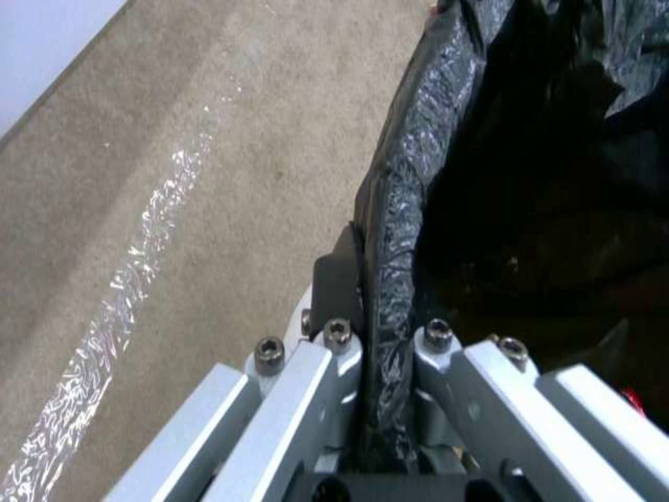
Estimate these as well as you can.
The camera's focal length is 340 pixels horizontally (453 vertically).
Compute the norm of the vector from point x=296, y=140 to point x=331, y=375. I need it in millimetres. 611
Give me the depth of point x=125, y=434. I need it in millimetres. 408
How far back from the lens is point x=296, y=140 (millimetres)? 665
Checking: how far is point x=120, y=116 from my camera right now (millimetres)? 542
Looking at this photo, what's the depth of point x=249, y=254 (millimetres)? 549
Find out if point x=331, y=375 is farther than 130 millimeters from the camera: Nope.
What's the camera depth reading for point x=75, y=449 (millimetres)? 386
